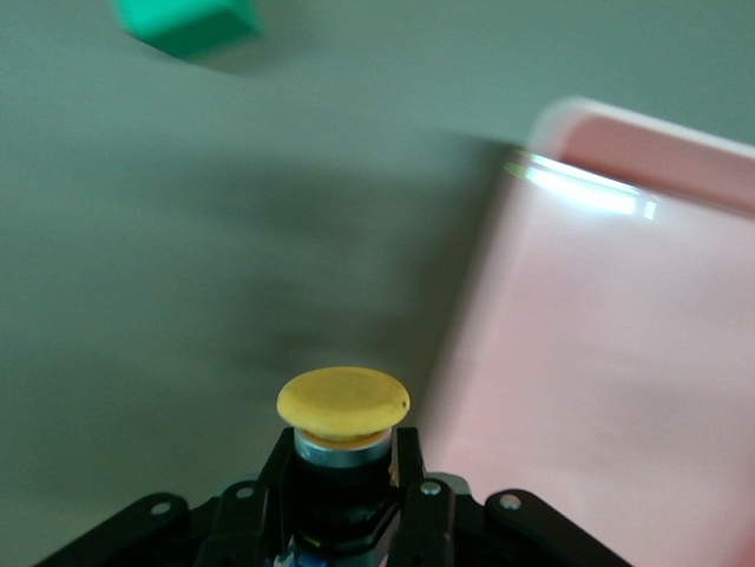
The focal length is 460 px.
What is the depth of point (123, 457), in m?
0.335
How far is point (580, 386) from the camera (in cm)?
28.9
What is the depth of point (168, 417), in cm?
32.3
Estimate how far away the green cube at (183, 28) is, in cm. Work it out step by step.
Physical size ≈ 6.7 cm
Endpoints: (124, 28), (257, 28)
Apparent size = 257 − 124 = 133 px
Depth = focal length × physical size / apparent size = 460 × 6.7 / 133 = 23.2 cm
